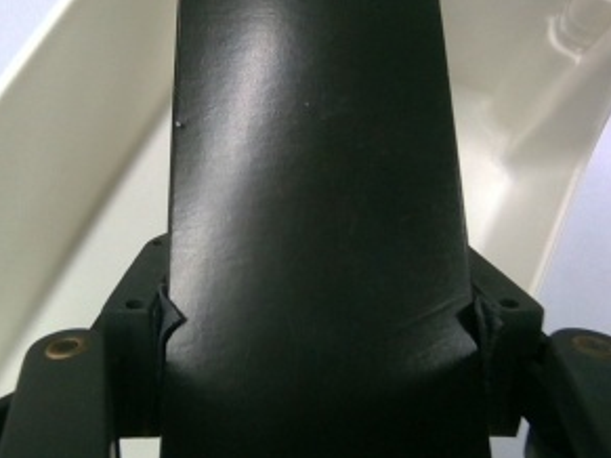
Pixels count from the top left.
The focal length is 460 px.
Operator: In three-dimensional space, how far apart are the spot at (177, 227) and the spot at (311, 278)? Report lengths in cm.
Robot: about 2.5 cm
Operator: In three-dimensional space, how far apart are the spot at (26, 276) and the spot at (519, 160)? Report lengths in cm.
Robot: about 23.6 cm
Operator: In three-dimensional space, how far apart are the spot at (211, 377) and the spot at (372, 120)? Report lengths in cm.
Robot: about 5.2 cm
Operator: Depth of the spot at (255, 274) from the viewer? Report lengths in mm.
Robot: about 75 mm
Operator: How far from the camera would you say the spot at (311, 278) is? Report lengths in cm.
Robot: about 7.6 cm
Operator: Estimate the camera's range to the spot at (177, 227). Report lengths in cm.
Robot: about 7.7 cm
